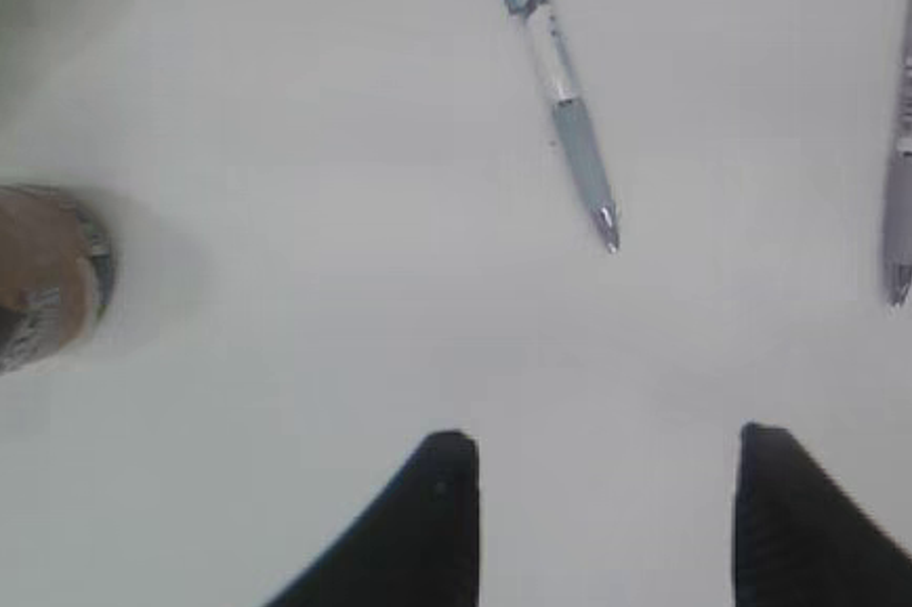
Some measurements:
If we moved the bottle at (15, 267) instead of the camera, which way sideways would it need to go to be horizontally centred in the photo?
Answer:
Right
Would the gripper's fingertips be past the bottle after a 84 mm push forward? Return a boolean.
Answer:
False
